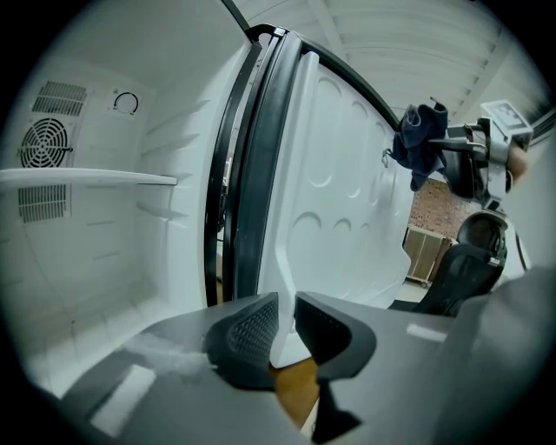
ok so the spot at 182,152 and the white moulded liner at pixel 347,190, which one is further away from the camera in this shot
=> The white moulded liner at pixel 347,190, by depth.
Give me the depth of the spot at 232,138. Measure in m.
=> Its depth is about 0.114 meters.
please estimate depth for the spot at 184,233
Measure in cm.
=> The camera is 11.8 centimeters from the spot at 184,233.
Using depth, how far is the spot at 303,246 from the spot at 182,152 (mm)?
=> Estimated: 169 millimeters.
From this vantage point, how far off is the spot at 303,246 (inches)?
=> That's 6.0 inches.
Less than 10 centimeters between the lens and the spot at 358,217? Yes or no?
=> No.
